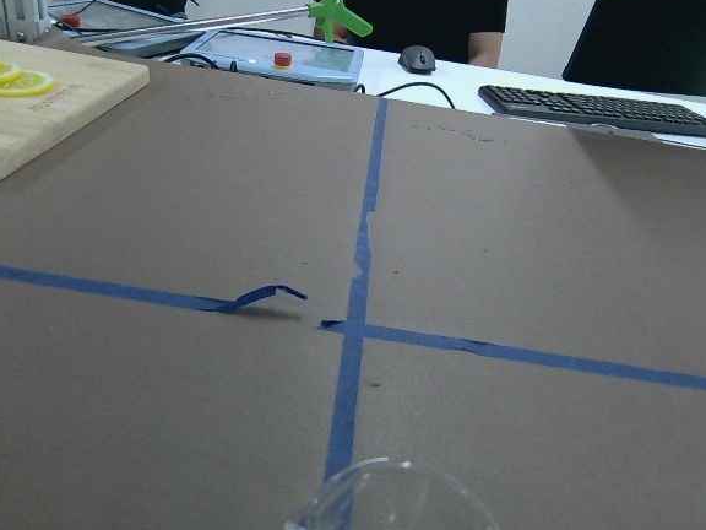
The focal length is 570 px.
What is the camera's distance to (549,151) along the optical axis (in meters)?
0.559

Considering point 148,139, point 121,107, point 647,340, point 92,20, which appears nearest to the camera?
point 647,340

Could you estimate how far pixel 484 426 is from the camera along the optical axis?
25.1 centimetres

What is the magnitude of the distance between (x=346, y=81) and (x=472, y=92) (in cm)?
28.4

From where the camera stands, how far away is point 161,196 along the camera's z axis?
376 mm

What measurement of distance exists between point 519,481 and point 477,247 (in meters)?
0.184

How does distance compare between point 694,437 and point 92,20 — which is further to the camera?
point 92,20

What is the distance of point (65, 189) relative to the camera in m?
0.365

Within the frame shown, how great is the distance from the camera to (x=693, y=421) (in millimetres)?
273

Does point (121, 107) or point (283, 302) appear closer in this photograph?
point (283, 302)

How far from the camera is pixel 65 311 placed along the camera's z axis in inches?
10.71

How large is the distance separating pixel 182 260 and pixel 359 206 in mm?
139

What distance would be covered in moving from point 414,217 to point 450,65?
0.929 m

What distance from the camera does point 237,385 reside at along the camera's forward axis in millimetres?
249

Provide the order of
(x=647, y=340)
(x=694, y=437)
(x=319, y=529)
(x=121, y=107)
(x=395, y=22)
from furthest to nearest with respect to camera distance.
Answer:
(x=395, y=22) > (x=121, y=107) > (x=647, y=340) > (x=694, y=437) > (x=319, y=529)

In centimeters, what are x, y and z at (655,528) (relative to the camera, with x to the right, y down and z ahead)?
(11.7, 10.1, 22.0)

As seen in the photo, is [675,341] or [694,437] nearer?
[694,437]

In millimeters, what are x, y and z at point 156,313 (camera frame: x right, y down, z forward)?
(-98, 24, 281)

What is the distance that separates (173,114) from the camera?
1.641 ft

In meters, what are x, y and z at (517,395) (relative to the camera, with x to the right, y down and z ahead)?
(0.078, 0.062, 0.270)

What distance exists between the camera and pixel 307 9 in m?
1.064

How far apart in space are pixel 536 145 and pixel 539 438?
0.390 meters
